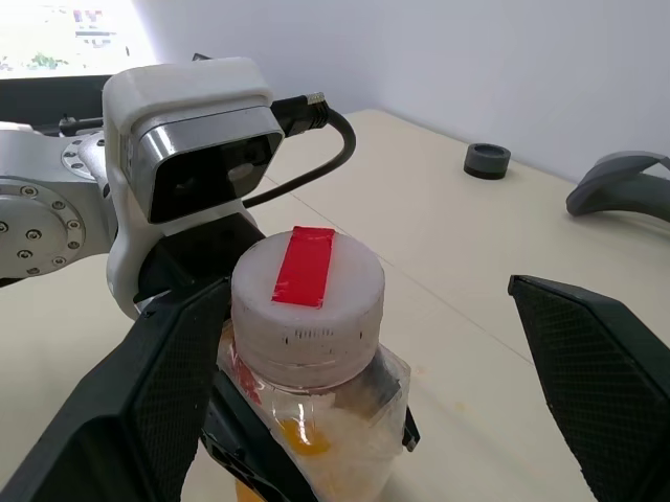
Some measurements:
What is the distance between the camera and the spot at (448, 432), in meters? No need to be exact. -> 0.27 m
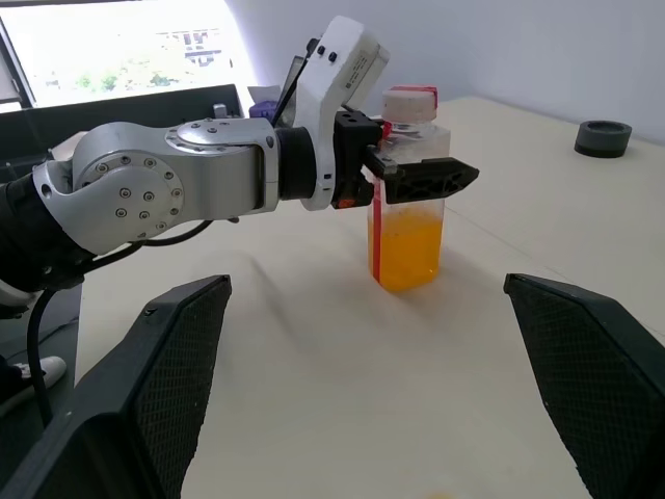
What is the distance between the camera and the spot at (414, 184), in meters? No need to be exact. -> 0.26 m
